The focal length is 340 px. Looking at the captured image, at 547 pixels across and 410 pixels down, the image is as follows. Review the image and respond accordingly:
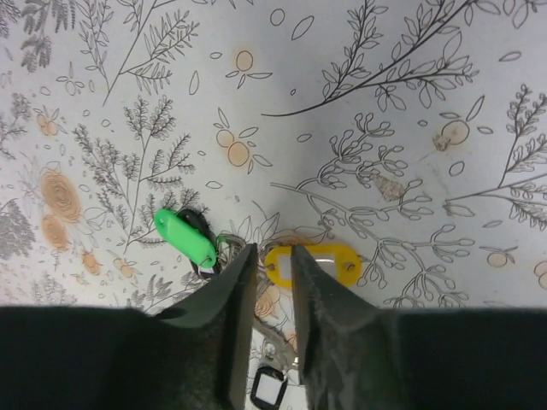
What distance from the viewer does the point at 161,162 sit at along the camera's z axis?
18.6 centimetres

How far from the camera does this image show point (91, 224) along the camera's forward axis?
0.237m

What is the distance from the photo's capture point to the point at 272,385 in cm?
21.8

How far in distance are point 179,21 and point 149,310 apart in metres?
0.195

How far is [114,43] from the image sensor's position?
168 mm

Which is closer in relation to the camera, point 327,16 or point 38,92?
point 327,16

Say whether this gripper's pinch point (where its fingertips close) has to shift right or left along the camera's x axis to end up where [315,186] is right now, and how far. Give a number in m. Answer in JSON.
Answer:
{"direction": "right", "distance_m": 0.019}

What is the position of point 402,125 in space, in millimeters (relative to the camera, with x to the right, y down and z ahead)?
(48, -32, 128)

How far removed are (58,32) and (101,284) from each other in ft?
0.580

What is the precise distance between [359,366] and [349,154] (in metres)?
0.102

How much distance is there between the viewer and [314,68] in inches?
5.26

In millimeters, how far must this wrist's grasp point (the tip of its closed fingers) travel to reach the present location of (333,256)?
30

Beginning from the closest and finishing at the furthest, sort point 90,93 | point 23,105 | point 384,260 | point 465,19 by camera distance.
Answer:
1. point 465,19
2. point 384,260
3. point 90,93
4. point 23,105

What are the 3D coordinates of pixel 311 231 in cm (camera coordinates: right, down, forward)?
(1.7, 1.1, 16.4)

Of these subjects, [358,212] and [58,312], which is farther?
[358,212]

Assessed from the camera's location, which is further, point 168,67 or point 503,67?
point 168,67

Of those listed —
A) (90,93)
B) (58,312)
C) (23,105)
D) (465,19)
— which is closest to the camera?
(58,312)

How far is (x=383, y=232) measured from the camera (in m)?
0.149

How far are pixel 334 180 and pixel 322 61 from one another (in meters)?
0.049

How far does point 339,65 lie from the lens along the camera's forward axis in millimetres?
129

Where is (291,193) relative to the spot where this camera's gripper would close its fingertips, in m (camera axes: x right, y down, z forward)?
(0.008, -0.026, 0.011)

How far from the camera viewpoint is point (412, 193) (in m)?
0.137

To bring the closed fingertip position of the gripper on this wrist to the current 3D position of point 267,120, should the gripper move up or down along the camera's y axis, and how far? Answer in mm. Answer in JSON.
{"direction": "up", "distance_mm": 58}

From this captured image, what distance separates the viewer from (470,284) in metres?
0.142

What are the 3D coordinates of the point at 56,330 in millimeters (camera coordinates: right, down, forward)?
(-22, 12, 33)

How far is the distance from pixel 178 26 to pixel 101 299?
22.1 centimetres
